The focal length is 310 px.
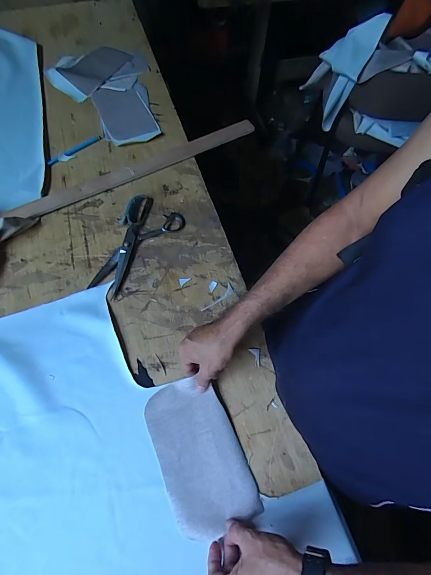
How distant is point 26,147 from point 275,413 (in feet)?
2.60

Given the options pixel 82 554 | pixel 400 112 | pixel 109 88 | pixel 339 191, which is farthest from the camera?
pixel 339 191

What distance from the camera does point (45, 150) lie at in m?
0.73

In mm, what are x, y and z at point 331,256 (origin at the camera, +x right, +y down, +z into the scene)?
(154, -42, 408)

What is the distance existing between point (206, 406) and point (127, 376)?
144mm

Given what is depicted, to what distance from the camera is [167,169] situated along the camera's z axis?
0.72m

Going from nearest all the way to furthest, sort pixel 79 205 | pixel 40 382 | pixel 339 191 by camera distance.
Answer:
pixel 40 382
pixel 79 205
pixel 339 191

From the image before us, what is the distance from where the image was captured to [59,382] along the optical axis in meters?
0.52

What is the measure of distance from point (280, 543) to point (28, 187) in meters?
0.77

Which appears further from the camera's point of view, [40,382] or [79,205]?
[79,205]

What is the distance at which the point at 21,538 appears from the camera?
433mm

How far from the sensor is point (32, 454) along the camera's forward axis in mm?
478

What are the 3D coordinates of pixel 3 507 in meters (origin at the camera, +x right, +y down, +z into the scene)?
(-0.304, 0.316, 0.449)

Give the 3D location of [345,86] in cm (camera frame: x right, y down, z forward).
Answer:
(48.9, -75.7, 115.1)

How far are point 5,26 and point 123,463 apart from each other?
118.2 centimetres

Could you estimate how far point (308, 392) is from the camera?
344 mm

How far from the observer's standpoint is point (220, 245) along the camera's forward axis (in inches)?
25.34

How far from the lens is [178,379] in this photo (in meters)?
0.52

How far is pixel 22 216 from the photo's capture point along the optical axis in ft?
2.12

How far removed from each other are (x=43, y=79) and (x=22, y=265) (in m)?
0.56

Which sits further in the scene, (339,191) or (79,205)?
(339,191)

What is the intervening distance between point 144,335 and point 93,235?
0.25 m

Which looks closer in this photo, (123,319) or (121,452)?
(121,452)
